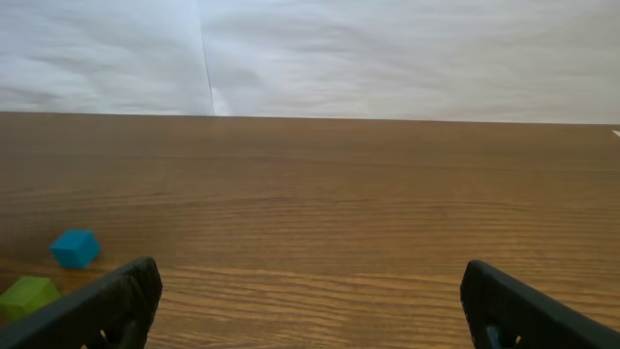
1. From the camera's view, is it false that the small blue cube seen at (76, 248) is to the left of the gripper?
no
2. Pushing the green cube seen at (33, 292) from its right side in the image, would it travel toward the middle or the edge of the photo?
the edge
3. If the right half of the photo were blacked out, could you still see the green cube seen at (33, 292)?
yes
